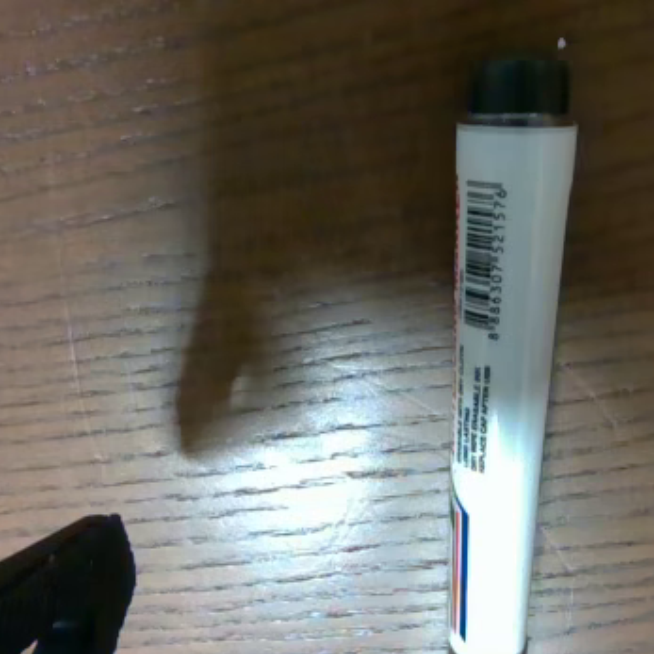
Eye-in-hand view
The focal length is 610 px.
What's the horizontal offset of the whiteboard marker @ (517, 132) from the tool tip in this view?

Right: 0.5 inches.

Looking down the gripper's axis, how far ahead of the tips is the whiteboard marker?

0.3 inches.

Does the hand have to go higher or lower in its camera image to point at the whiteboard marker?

Up.

